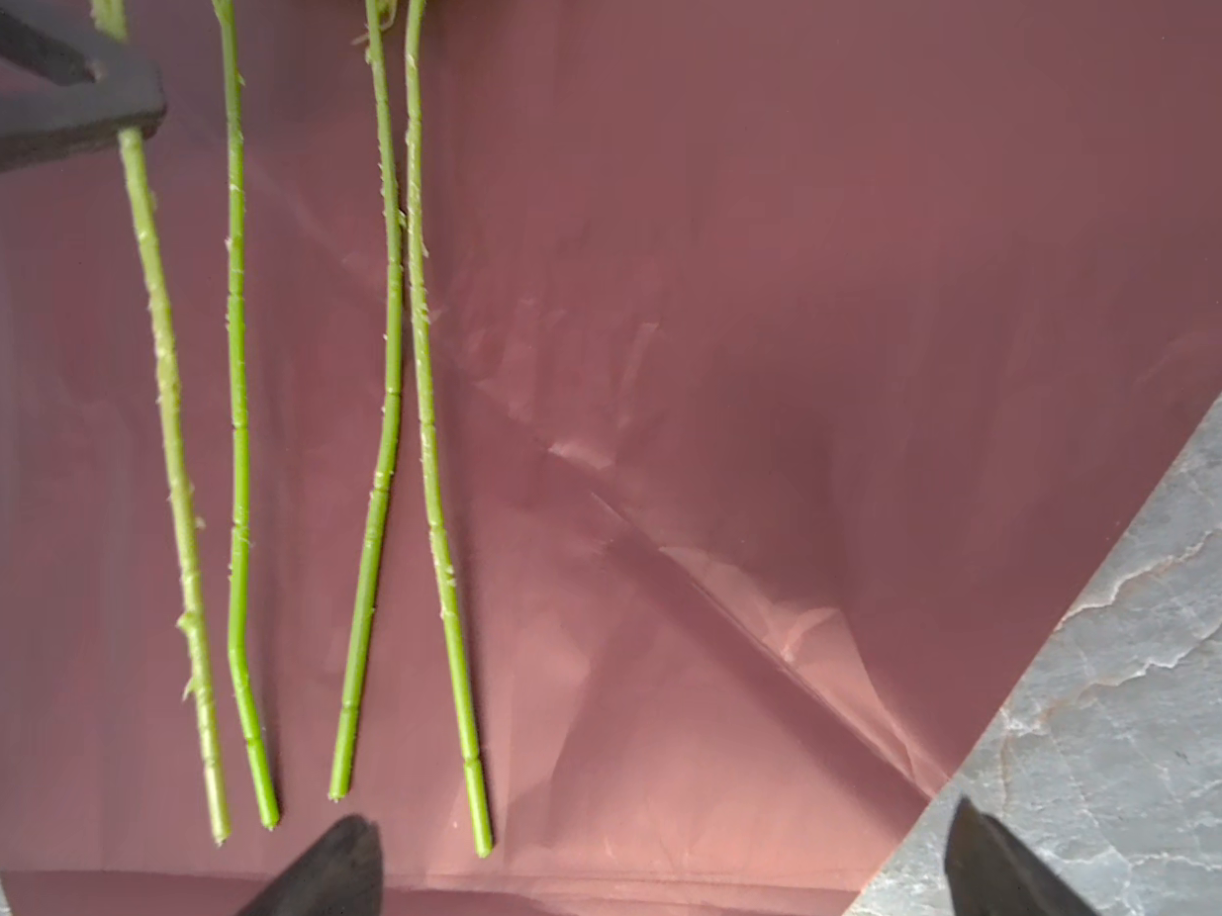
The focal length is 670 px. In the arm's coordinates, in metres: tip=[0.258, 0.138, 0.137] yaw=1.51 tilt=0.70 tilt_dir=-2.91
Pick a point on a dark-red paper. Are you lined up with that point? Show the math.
Dark-red paper: pixel (888, 191)
Where the gripper would land if it went straight down: (748, 721)
Gap right in the image ≈ 0.054 m
Gap up in the image ≈ 0.165 m
Image right, in the arm's axes = (cos(yaw), sin(yaw)) = (cos(1.51), sin(1.51)) = (0.061, 0.998)
Image up, in the arm's axes = (-sin(yaw), cos(yaw)) = (-0.998, 0.061)
Move = gap right × image right + gap up × image up = 0.054 × (0.061, 0.998) + 0.165 × (-0.998, 0.061) = (-0.161, 0.064) m
Target = tip + move = (0.258, 0.138) + (-0.161, 0.064) = (0.097, 0.202) m
Length of the move = √((-0.161)² + 0.064²) = 0.173 m
Lined up (within 0.02 m)? 0.173 ≥ 0.02, so no
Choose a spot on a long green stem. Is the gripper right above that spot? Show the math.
Long green stem: pixel (373, 46)
Where the gripper would land if it went straight down: (748, 721)
Gap right in the image ≈ -0.150 m
Gap up in the image ≈ 0.254 m
Image right, in the arm's axes = (cos(yaw), sin(yaw)) = (cos(1.51), sin(1.51)) = (0.061, 0.998)
Image up, in the arm's axes = (-sin(yaw), cos(yaw)) = (-0.998, 0.061)
Move = gap right × image right + gap up × image up = -0.150 × (0.061, 0.998) + 0.254 × (-0.998, 0.061) = (-0.263, -0.134) m
Target = tip + move = (0.258, 0.138) + (-0.263, -0.134) = (-0.005, 0.004) m
Length of the move = √((-0.263)² + (-0.134)²) = 0.295 m
Lined up (within 0.02 m)? 0.295 ≥ 0.02, so no
